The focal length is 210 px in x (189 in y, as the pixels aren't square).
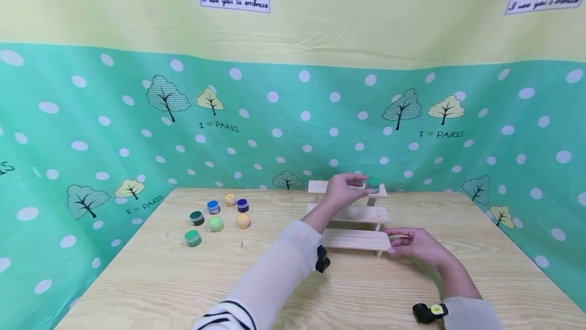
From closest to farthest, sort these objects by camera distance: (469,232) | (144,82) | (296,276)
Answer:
(296,276), (144,82), (469,232)

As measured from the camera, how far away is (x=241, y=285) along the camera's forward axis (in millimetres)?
291

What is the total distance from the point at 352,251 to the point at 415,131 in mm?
399

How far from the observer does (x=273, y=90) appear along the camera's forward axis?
0.498 m

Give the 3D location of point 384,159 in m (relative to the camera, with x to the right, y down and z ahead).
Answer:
(0.267, -0.020, 0.642)

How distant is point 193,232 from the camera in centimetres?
54.8

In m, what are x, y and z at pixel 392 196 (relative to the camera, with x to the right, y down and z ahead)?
(0.322, 0.115, 0.718)

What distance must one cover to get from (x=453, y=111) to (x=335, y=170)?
343mm

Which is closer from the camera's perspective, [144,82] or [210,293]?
[210,293]

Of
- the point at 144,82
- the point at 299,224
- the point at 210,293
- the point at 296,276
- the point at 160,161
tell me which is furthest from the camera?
the point at 160,161

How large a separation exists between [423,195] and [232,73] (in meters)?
0.691

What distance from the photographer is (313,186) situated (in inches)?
22.33

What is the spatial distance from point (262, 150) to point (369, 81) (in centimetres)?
34.2

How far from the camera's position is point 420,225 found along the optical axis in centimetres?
59.0

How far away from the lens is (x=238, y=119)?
0.562 meters

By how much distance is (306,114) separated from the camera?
1.793 ft

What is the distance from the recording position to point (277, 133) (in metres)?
0.564

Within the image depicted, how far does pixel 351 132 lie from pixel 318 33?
0.274 metres

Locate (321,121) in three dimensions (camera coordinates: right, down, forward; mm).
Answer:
(67, -127, 566)

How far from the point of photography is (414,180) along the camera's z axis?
67.9 cm

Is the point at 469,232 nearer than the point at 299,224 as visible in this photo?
No

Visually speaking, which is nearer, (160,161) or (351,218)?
(351,218)

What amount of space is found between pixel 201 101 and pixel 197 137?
0.365 ft
